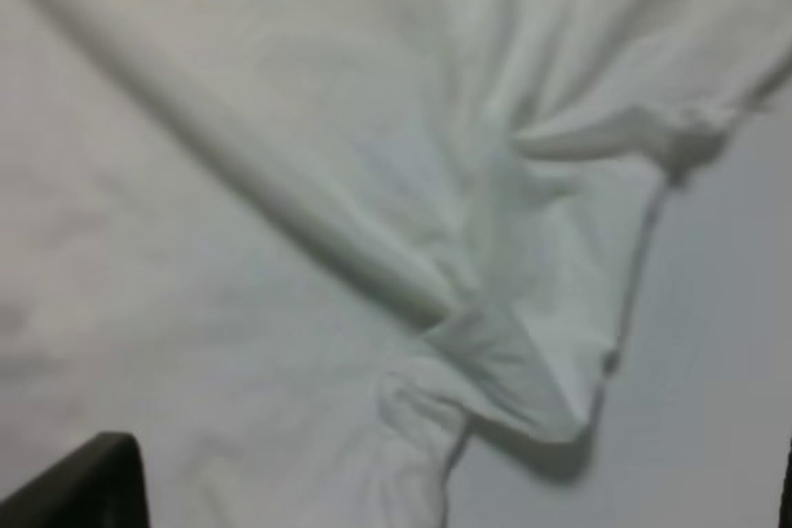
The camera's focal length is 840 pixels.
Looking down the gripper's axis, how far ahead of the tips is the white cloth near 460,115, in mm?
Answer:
310 mm
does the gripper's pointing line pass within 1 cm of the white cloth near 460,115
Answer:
No
